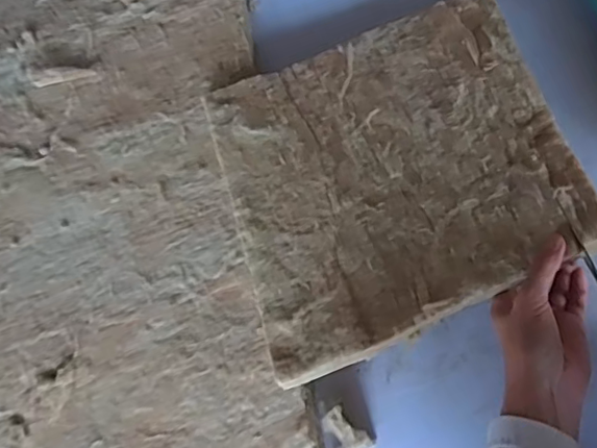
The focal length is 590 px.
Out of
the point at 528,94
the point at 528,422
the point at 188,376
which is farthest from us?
the point at 188,376

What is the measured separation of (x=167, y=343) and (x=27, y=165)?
24.0 cm

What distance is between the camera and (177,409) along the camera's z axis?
541 mm

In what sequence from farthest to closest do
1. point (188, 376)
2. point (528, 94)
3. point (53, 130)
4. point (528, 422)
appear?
1. point (53, 130)
2. point (188, 376)
3. point (528, 94)
4. point (528, 422)

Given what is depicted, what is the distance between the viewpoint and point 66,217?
62.3cm

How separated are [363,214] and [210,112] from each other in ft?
0.582

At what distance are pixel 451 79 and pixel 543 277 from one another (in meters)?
0.205

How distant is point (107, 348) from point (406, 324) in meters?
0.264

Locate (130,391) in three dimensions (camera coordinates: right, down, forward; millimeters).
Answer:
(-129, 132, 564)

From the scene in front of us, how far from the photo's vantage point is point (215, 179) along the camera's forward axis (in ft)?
1.901

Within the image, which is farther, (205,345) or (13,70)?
(13,70)

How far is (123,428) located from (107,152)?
24.7 centimetres

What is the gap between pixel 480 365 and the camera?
505mm

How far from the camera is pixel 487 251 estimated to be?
1.488 feet

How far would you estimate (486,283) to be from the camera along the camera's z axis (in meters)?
0.448

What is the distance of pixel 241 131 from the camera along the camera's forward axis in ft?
1.831

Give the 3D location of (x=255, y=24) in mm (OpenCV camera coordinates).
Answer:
(-44, -214, 630)

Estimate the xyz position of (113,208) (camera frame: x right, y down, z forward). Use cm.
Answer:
(-16.5, -2.0, 61.0)

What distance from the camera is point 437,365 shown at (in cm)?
51.5

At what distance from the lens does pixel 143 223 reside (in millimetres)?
599

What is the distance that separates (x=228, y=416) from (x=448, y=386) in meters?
0.180

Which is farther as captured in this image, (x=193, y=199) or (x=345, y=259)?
(x=193, y=199)

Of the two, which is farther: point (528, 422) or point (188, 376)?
point (188, 376)
